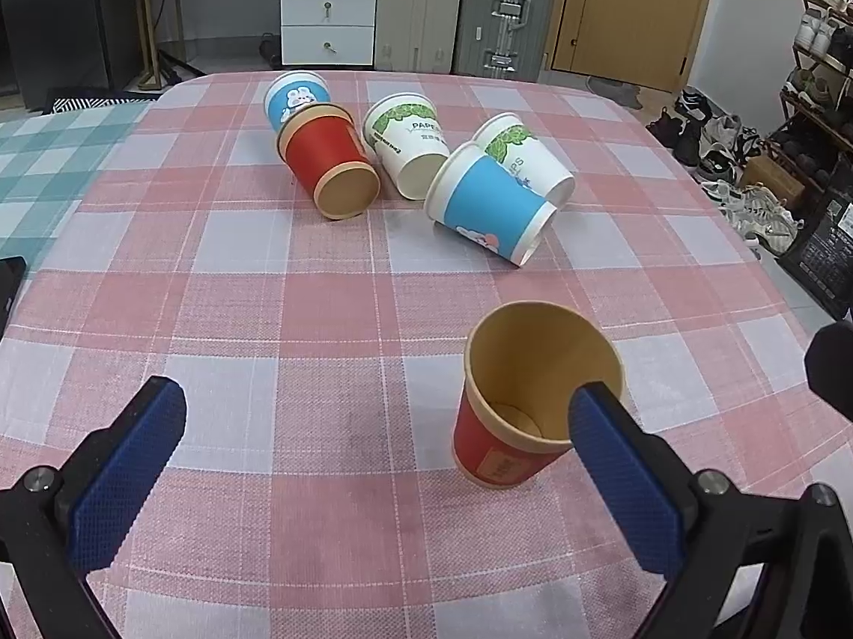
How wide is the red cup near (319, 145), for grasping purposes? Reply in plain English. About 60 mm.
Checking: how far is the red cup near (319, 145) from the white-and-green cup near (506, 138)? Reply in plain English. Around 163 mm.
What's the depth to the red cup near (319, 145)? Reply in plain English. It's roughly 372 mm from the lens.
